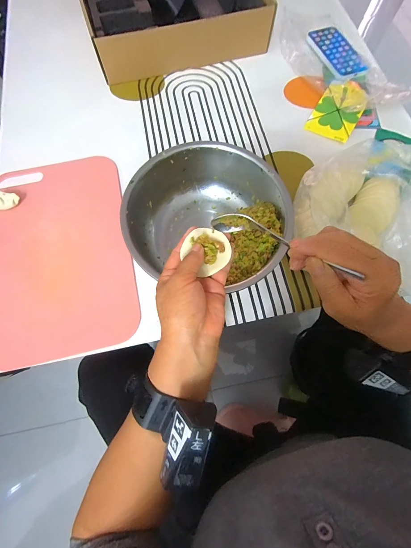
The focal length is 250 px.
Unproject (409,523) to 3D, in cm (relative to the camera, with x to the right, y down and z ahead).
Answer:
(13.4, 16.4, 16.7)

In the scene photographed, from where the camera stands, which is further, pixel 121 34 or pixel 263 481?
pixel 121 34

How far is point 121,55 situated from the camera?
509 mm

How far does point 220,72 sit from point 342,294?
559 millimetres

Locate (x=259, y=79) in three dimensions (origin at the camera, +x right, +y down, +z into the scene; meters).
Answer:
(0.113, -0.406, 0.532)

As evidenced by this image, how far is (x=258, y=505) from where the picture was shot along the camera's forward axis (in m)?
0.203

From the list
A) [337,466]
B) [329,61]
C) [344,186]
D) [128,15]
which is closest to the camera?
[337,466]

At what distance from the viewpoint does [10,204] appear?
419mm

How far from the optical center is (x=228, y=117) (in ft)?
1.634

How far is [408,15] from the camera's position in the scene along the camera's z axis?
1233mm

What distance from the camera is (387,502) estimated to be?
18.1cm

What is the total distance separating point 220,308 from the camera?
0.250m

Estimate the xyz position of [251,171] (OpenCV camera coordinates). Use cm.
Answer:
(6.9, -15.2, 37.7)

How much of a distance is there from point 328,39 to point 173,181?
0.511 metres

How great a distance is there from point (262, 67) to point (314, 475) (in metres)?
0.684

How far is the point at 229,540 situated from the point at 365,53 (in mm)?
839

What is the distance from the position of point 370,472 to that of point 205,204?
0.385 m

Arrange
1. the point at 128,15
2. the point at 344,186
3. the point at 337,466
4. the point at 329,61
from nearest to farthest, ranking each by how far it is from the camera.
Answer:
1. the point at 337,466
2. the point at 344,186
3. the point at 128,15
4. the point at 329,61

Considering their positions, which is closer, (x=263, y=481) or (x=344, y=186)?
(x=263, y=481)

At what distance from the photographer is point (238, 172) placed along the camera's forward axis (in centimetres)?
39.0

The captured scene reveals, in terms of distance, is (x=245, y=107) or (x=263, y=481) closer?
(x=263, y=481)

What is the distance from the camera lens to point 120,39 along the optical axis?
0.492 m

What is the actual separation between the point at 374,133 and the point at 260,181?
0.310 metres
